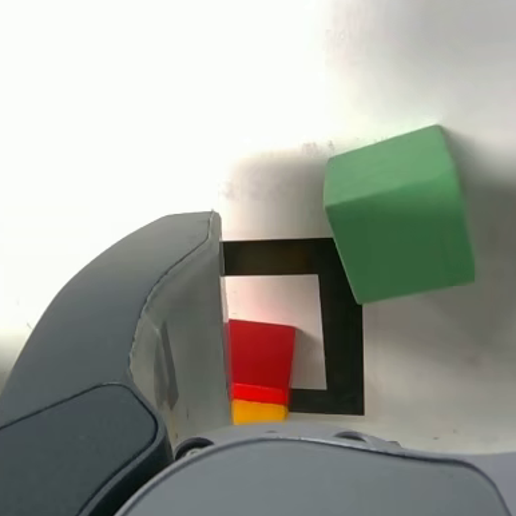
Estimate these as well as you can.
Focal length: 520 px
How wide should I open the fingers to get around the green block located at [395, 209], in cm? 3.8
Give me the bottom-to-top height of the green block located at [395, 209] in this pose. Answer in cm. 4.0
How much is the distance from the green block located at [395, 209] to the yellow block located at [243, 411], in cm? 11.0
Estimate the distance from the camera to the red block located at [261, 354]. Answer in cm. 23.0
